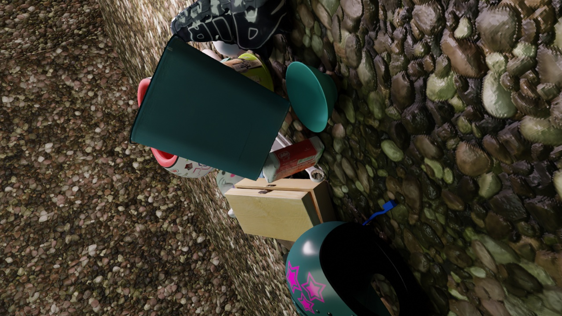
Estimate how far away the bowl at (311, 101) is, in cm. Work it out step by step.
Edges: (311, 66), (311, 131)
Actual size ≈ 10.7 cm
Size in the image = 131 - 66 = 65 px
Focal length ≈ 400 px
Depth = focal length * actual size / size in the image = 400 * 10.7 / 65 = 65.8 cm
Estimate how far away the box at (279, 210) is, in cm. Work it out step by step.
Edges: (230, 206), (333, 206)
Actual size ≈ 23.2 cm
Size in the image = 333 - 230 = 103 px
Depth = focal length * actual size / size in the image = 400 * 23.2 / 103 = 90.1 cm
